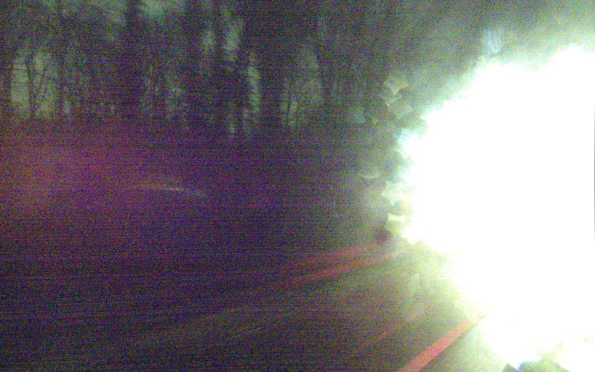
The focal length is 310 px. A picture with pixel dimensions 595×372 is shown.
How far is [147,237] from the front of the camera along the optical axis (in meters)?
8.80

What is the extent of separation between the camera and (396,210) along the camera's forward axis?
12.9 meters

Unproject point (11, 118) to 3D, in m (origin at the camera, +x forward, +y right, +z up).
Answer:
(4.43, -4.07, 0.89)

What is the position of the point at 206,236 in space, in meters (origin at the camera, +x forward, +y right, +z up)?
(10.28, -2.89, -1.72)

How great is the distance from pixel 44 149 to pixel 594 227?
1544 centimetres

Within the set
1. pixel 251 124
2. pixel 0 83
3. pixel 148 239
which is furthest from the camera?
pixel 251 124

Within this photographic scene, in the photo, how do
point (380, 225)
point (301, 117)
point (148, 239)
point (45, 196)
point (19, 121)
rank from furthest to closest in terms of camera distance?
point (301, 117) > point (380, 225) > point (148, 239) > point (45, 196) > point (19, 121)

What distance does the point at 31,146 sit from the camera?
459cm

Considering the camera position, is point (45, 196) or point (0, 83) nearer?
point (45, 196)

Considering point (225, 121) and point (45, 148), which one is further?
point (225, 121)

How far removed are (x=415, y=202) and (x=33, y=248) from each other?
43.1 feet

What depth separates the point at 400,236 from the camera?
10.3 metres

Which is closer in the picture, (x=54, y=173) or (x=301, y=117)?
(x=54, y=173)

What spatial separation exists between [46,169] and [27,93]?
9.77 feet

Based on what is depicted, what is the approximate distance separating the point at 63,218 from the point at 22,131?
1372mm

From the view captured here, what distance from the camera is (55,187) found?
4.71m

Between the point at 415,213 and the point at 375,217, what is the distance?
2.75 m

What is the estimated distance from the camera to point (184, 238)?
10.8 meters

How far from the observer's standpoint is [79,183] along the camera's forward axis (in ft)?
15.4

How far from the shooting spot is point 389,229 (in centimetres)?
952

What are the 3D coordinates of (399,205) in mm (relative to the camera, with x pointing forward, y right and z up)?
(11840, 4082, -859)

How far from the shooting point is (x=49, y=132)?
465 cm

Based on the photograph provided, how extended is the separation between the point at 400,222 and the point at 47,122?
375 inches
